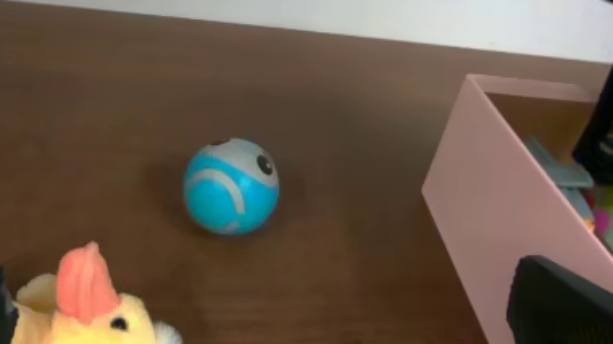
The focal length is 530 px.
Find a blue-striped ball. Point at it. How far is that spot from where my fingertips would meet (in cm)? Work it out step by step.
Where the fingertips would meet: pixel (261, 287), depth ≈ 9.5 cm
Blue-striped ball: pixel (229, 191), depth ≈ 29.7 cm
Forward = object depth - fingertip depth = 29.7 - 9.5 = 20.2 cm
Right of the fingertips ≈ -2.0 cm
Down from the fingertips ≈ 1.7 cm
Straight-line distance = √(forward² + right² + down²) = √(20.2² + (-2.0)² + 1.7²) = 20.4 cm
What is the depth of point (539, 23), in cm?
65.0
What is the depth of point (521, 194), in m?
0.272
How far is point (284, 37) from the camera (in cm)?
60.4
